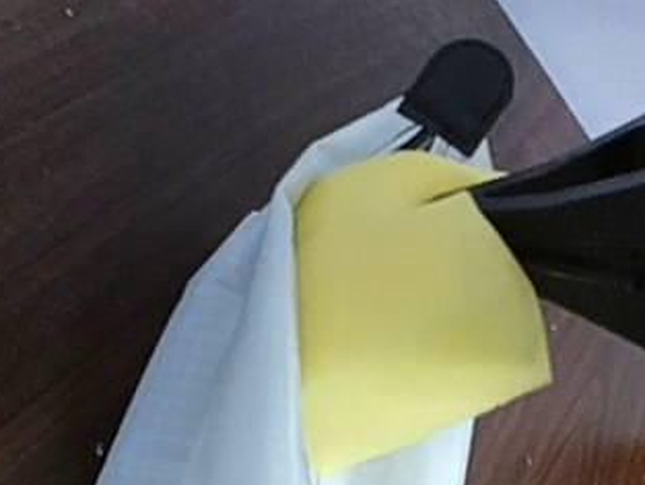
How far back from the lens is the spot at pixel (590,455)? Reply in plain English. From where the picture was taken, the spot at pixel (590,455) is about 0.363 m away.
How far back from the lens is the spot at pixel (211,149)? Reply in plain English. From where the picture was taken, the spot at pixel (211,149) is about 0.267 m away.
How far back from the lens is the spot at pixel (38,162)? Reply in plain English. From where the picture was taken, the spot at pixel (38,162) is about 0.218 m away.
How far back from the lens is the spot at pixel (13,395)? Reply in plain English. From where the picture was taken, the spot at pixel (13,395) is about 0.184 m away.
